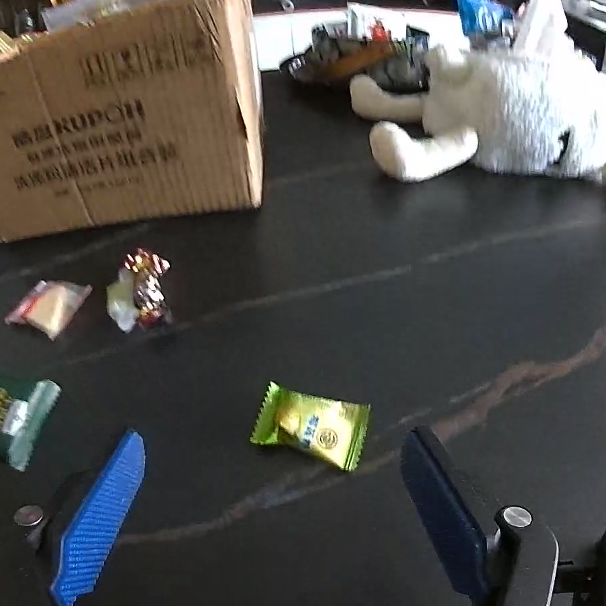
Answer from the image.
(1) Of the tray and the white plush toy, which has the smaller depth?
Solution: white plush toy
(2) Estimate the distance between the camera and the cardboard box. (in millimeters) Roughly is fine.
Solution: 228
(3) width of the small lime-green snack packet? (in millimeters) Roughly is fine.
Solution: 26
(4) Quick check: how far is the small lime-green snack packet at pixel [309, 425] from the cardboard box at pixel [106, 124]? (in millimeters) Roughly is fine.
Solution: 215
